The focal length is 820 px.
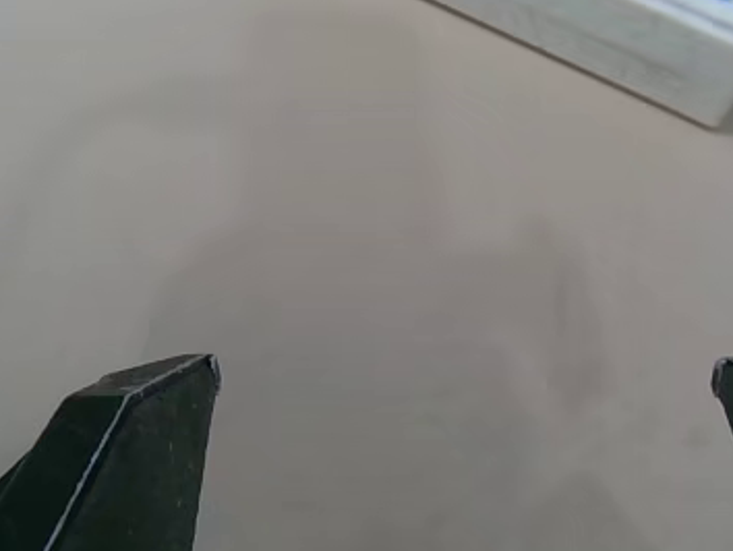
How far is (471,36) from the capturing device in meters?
0.259

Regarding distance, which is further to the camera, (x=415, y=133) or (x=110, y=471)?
(x=415, y=133)

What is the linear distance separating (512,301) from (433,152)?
0.052m

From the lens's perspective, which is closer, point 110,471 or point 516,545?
point 110,471

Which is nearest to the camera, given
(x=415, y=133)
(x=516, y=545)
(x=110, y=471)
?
(x=110, y=471)

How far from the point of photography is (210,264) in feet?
0.653

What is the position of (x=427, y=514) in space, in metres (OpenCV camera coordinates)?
(0.013, 0.050, 0.169)

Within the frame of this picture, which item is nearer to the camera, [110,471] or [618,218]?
[110,471]

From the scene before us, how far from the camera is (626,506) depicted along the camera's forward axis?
176mm

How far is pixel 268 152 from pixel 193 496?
140 mm

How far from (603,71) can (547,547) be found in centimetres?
14.7

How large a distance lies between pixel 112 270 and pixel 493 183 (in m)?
0.102

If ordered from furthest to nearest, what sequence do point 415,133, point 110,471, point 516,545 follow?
point 415,133
point 516,545
point 110,471

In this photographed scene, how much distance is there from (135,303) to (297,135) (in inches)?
2.62

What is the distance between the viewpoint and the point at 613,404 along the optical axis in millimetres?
190

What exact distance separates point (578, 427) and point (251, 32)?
0.490ft

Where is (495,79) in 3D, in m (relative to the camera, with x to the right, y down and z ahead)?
(0.040, -0.060, 0.250)

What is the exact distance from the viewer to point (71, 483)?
2.62 inches

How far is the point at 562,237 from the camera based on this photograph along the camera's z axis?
0.217 m

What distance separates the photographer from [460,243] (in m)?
0.212

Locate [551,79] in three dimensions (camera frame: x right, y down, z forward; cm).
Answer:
(5.7, -6.1, 25.2)

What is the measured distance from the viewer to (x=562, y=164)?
0.764 feet

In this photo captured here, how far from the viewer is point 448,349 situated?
19.3cm
